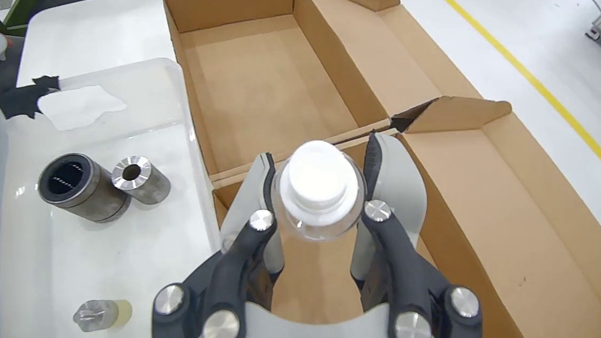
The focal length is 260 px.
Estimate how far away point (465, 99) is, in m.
0.318
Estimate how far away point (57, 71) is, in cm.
36.4
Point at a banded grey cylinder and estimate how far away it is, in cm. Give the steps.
Position in the image: (134, 175)
Opposite edges: (132, 196), (151, 163)
Apparent span = √((151 - 132)² + (196 - 163)²) = 38 px
Actual span ≈ 3.8 cm
Distance = focal length · actual span / apparent span = 260 · 3.8 / 38 = 26.0 cm
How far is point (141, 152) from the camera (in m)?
0.321
